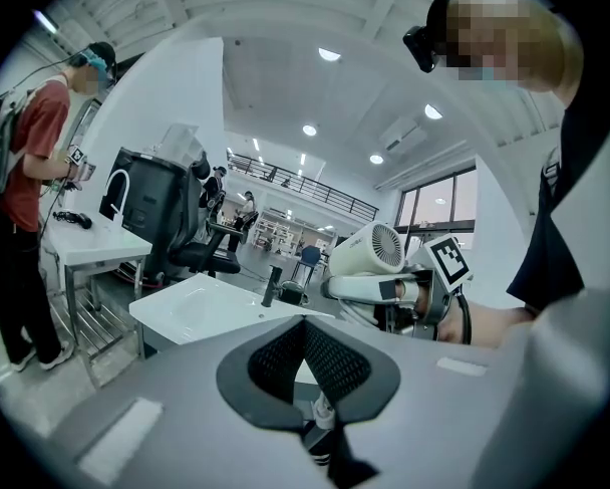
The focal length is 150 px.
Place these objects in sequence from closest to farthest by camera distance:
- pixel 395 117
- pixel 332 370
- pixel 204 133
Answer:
pixel 332 370
pixel 204 133
pixel 395 117

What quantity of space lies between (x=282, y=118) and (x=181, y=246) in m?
5.962

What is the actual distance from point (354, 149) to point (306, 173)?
2.254 metres

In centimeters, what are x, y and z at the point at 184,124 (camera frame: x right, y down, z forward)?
(-182.0, -183.3, 153.0)

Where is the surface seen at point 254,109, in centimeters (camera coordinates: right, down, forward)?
(-186.7, -504.6, 436.5)

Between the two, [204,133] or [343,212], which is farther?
[343,212]

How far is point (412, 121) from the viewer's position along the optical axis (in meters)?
3.065

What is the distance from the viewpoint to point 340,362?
70mm

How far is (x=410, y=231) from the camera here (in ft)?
15.473

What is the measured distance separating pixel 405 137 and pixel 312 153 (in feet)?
11.899

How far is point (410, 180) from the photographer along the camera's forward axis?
463.9cm

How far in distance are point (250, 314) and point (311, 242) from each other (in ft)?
18.982

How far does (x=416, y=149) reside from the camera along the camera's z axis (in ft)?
13.014

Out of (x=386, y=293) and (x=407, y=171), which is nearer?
(x=386, y=293)

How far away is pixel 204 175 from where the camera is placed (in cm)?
106.3

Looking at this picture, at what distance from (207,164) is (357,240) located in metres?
1.343

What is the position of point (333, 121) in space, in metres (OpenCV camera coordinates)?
(0.985, -4.137, 4.243)

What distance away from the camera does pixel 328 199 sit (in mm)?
6264

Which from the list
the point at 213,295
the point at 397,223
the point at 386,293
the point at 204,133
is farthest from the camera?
the point at 397,223

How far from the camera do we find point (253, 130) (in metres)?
5.172

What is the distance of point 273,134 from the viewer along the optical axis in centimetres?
527.7

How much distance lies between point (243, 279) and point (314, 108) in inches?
214.07
